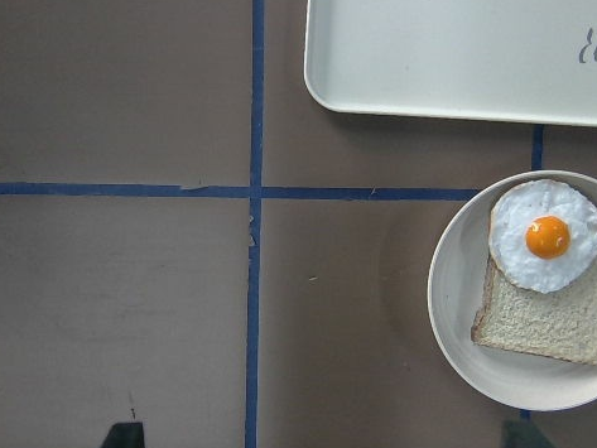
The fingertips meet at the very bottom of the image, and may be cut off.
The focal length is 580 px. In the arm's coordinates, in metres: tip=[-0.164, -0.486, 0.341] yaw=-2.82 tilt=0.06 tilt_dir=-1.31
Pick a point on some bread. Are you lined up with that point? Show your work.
Bread: pixel (562, 324)
Going straight down, the gripper lands at: (285, 273)
Error right in the picture ≈ 0.232 m
Error up in the picture ≈ -0.044 m
Picture right, in the arm's axes = (cos(yaw), sin(yaw)) = (cos(-2.82), sin(-2.82)) = (-0.949, -0.316)
Picture up, in the arm's axes = (-sin(yaw), cos(yaw)) = (0.316, -0.949)
Move = error right * picture right + error up * picture up = 0.232 * (-0.949, -0.316) + (-0.044) * (0.316, -0.949) = (-0.234, -0.032) m
Target = tip + move = (-0.164, -0.486) + (-0.234, -0.032) = (-0.398, -0.518) m
Distance to move = sqrt((-0.234)^2 + (-0.032)^2) = 0.236 m
Lined up (within 0.02 m)? 0.236 >= 0.02, so no
